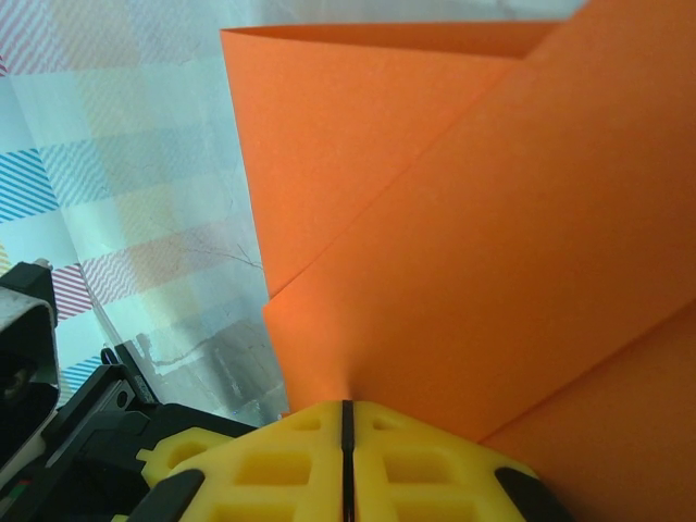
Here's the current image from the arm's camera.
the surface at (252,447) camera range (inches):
3
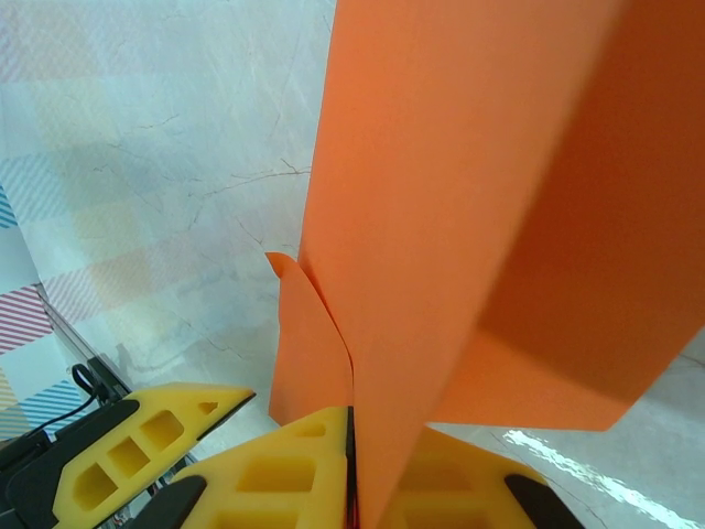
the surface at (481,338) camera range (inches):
3
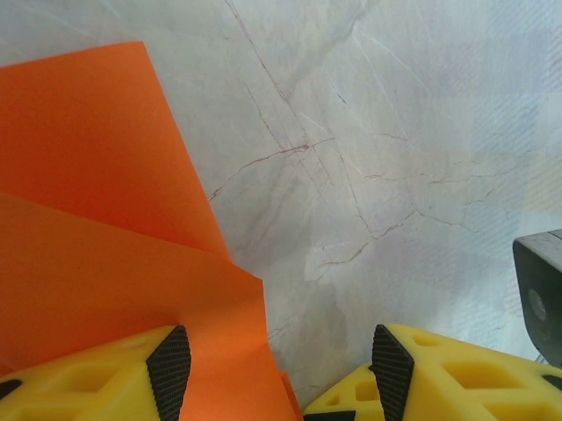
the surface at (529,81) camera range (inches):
10
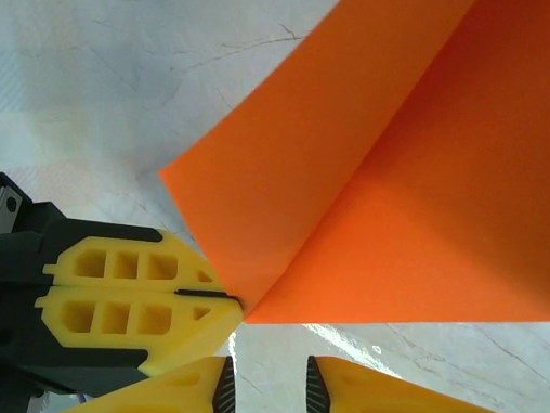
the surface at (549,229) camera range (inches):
4
